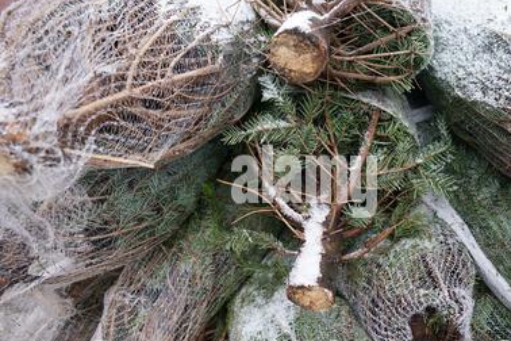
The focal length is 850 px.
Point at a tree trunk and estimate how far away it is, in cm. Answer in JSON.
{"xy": [300, 48], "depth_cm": 147.4}
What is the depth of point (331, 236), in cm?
159.7
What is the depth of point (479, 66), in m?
1.606
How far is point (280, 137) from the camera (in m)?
1.609
